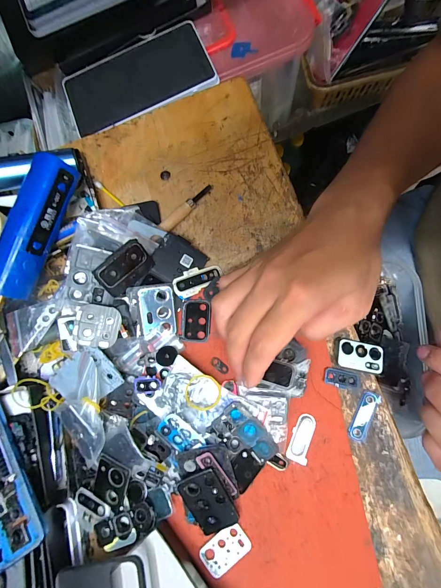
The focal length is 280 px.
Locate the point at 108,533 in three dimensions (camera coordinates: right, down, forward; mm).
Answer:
(-89, 189, 224)

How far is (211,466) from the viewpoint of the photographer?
21.7 cm

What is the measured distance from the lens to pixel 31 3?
0.304 m

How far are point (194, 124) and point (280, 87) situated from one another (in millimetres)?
190

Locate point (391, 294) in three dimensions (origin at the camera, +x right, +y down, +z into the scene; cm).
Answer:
(18.8, 0.0, 31.1)

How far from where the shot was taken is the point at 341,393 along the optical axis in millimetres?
239

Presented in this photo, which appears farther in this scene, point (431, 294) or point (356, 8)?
point (356, 8)

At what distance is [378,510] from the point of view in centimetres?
22.0

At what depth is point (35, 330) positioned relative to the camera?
10.07 inches

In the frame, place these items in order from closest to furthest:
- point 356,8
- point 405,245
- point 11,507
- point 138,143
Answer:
point 11,507
point 138,143
point 405,245
point 356,8

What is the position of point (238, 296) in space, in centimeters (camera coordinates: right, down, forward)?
(1.3, 0.2, 21.6)

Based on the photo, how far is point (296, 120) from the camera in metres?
0.486

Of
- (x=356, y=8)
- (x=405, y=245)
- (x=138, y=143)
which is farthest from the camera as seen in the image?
(x=356, y=8)

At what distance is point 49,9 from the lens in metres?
0.299

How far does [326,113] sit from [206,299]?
0.421m

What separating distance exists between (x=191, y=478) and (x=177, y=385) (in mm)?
69

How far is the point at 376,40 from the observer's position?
1.347ft

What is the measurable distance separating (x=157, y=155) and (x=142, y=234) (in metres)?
0.103

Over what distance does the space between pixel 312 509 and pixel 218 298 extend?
180 millimetres

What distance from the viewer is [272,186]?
279 millimetres

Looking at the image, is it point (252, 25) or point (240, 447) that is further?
point (252, 25)

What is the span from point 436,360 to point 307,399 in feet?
0.334

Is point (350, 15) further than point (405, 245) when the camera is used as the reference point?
Yes
